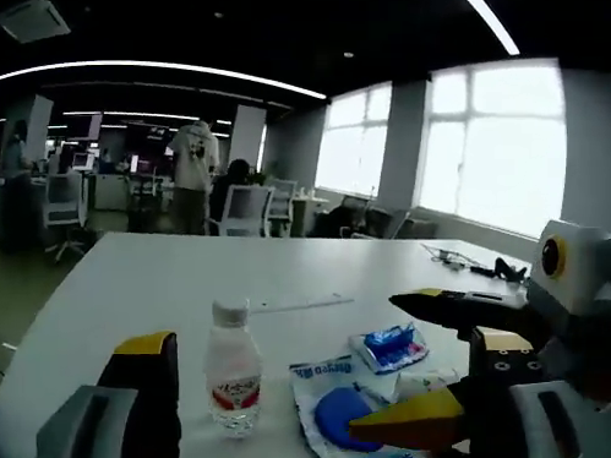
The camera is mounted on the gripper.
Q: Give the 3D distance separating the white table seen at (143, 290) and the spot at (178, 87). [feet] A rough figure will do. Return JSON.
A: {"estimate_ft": 17}
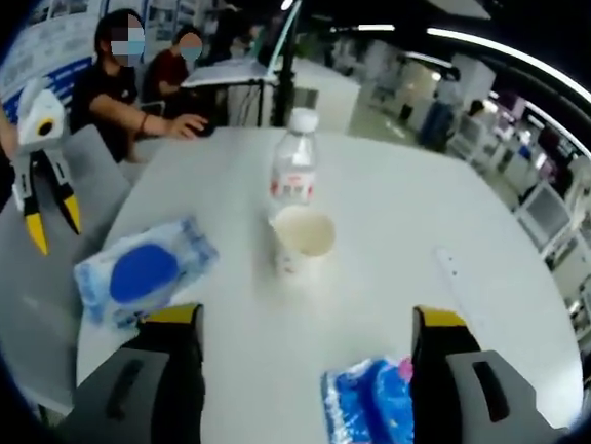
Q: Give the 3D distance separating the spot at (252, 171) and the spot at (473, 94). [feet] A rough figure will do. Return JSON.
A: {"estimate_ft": 14}
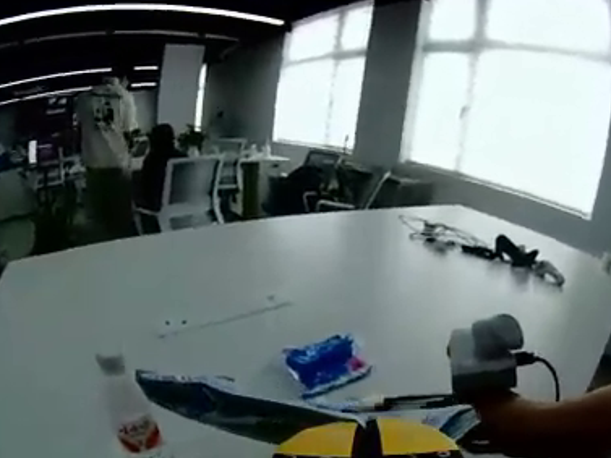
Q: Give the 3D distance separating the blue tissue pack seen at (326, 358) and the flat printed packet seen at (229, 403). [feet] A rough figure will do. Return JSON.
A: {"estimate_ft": 1}
